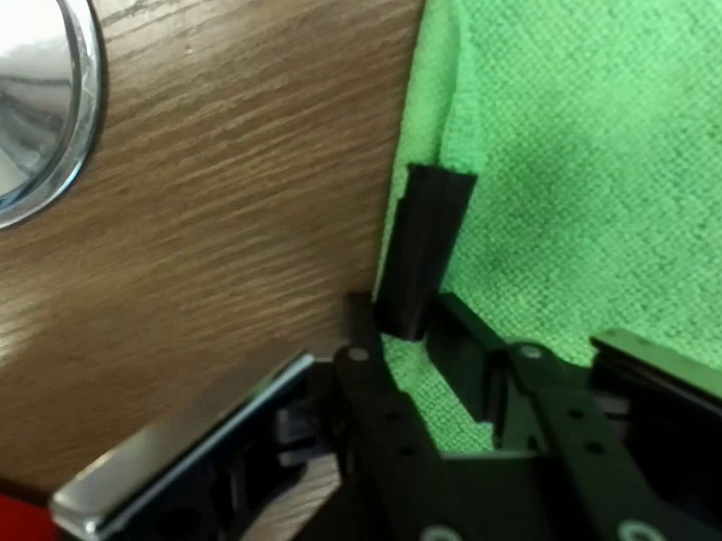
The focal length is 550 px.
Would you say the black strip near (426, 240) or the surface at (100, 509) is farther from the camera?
The black strip near (426, 240).
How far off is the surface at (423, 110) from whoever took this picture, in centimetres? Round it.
Approximately 16 cm.
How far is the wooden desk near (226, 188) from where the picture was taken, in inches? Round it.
Approximately 7 in.
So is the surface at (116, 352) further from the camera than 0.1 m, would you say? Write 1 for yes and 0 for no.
1
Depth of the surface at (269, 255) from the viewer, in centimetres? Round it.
Approximately 17 cm.
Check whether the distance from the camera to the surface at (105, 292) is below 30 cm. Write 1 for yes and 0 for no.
1
